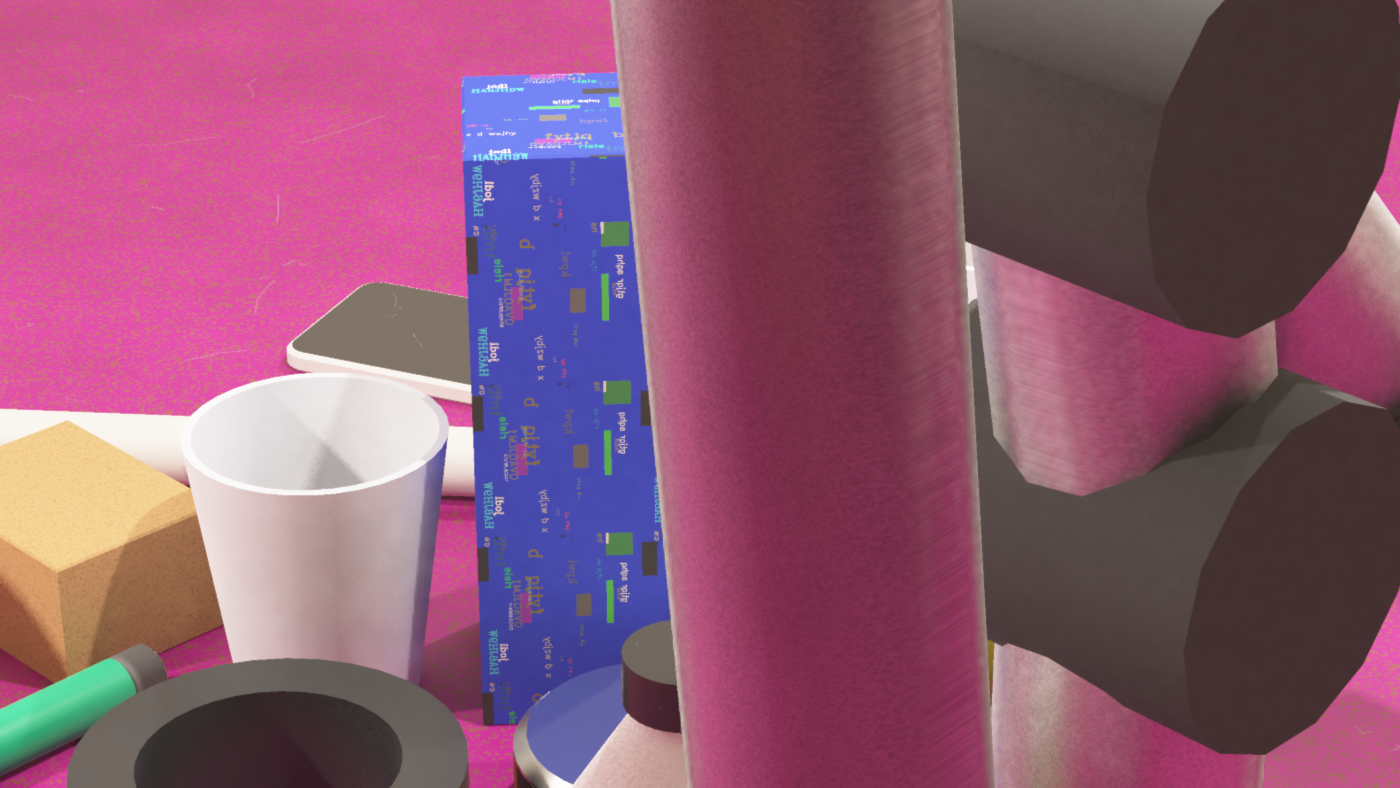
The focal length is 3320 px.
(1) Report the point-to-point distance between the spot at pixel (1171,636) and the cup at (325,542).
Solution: Straight line: 13 inches.
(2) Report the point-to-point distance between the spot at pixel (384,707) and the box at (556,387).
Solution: Straight line: 4 inches.
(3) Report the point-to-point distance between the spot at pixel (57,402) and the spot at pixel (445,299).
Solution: Straight line: 6 inches.
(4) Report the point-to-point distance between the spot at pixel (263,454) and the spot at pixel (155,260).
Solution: Straight line: 13 inches.
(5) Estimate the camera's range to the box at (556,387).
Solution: 39 inches, roughly.
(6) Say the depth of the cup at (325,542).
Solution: It's roughly 40 inches from the lens.
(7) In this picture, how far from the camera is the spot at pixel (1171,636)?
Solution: Roughly 29 inches from the viewpoint.
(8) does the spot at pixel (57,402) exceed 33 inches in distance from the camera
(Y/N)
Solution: Y
